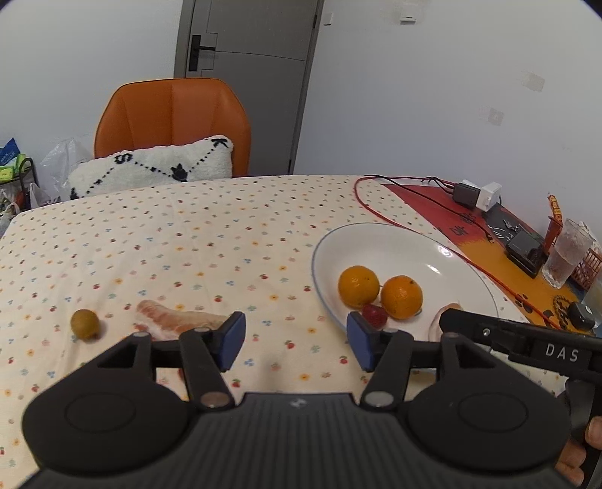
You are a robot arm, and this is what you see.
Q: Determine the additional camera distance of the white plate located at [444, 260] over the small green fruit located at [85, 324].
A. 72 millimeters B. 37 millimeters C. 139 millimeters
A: C
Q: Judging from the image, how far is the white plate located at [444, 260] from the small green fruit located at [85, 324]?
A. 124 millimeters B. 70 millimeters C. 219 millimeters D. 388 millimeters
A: D
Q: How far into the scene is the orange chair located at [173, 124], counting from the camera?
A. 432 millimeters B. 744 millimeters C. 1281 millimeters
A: B
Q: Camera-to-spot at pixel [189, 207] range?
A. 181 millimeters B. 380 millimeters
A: B
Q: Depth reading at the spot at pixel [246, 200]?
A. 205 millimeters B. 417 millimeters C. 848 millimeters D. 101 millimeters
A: B
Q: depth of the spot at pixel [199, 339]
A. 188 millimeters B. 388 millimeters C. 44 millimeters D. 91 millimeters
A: D
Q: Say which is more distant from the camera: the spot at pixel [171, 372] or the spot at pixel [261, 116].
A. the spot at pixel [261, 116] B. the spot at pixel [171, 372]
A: A
